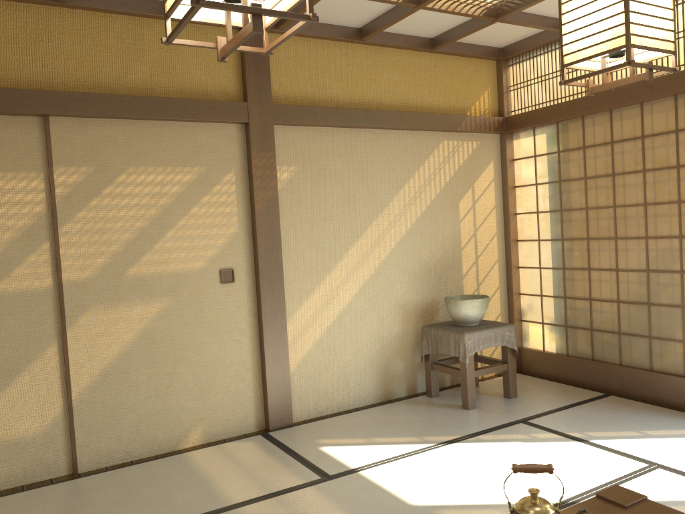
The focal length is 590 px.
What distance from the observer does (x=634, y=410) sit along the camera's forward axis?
4.26 m

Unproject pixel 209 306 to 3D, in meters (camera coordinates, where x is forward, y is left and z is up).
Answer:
(4.15, 0.93, -0.34)

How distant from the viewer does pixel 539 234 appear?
5.31 metres

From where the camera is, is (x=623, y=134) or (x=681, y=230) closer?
(x=681, y=230)

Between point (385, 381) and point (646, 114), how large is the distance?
2856mm

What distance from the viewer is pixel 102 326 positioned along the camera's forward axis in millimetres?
3798

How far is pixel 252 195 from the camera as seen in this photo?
4.24 metres

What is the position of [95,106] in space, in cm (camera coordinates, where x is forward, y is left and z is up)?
(370, 154, 94)

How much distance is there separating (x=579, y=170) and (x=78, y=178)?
3.81m

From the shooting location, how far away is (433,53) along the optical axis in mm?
5117

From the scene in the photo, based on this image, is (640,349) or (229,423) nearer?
(229,423)

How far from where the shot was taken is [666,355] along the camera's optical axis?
437 cm

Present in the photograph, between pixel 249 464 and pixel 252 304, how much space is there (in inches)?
44.4

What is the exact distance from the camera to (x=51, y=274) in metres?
3.67

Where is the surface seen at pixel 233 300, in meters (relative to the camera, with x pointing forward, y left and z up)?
(4.23, 0.78, -0.31)

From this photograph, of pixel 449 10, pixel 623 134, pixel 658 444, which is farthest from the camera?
pixel 623 134

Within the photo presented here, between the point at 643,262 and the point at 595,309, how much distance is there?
59 cm

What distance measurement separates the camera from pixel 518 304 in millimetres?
5546

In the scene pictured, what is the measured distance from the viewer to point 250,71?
4.20m

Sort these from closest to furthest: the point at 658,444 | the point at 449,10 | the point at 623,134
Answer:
the point at 658,444
the point at 449,10
the point at 623,134

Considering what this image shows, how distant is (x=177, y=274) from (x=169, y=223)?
1.14 feet

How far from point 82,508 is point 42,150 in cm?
211

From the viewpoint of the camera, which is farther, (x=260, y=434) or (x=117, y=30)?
(x=260, y=434)
